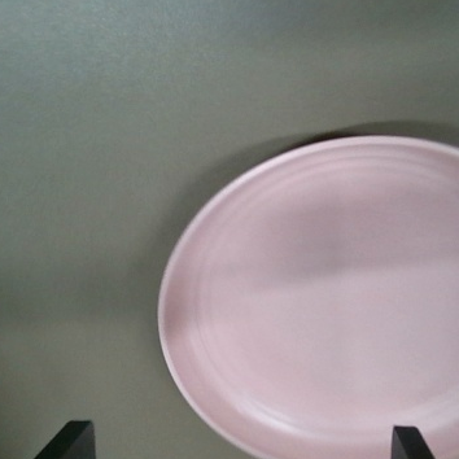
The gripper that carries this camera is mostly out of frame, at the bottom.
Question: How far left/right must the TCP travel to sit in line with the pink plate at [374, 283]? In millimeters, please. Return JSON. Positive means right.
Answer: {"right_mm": 59}

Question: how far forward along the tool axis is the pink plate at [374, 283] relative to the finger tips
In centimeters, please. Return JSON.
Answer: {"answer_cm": 8.9}

